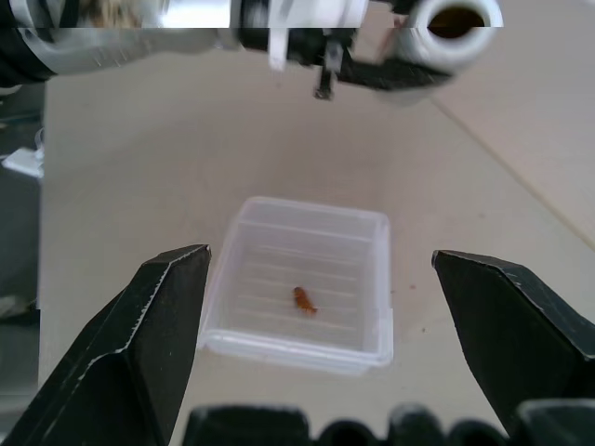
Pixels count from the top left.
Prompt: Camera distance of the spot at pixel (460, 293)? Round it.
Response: 9 cm

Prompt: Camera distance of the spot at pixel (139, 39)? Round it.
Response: 22 cm

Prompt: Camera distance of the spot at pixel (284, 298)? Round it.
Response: 26 cm

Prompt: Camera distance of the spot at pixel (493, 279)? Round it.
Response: 8 cm

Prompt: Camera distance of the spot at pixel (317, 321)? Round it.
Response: 25 cm

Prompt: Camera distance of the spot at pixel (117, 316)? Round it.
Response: 6 cm

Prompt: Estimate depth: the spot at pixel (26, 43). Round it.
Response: 22 cm

